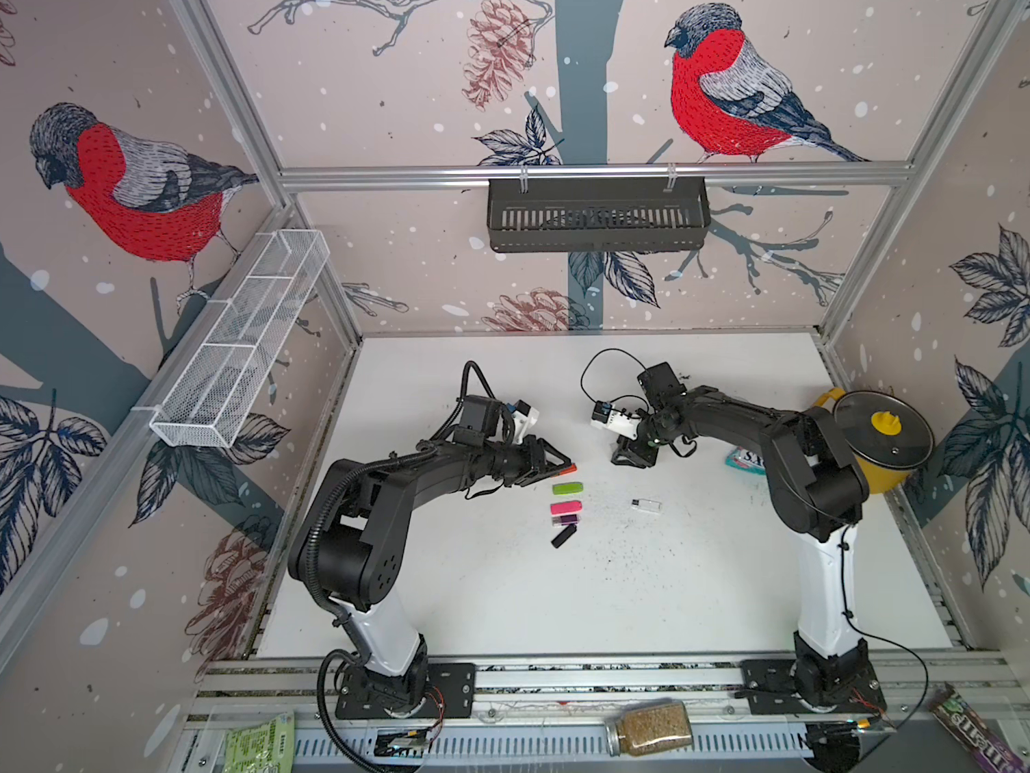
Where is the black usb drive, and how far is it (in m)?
(562, 537), 0.900 m
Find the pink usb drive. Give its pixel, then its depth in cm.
(556, 508), 93.9 cm
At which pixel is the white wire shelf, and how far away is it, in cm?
(203, 415), 70.0 cm
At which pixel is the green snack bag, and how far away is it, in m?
(268, 747), 0.699 m
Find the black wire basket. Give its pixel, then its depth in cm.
(525, 214), 96.0 cm
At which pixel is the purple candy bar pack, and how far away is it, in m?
(948, 705), 0.719 m
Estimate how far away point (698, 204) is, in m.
0.947
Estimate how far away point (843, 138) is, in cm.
91.5
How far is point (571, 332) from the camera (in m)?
1.282
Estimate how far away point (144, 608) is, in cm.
66.2
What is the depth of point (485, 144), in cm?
93.4
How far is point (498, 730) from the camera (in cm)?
71.7
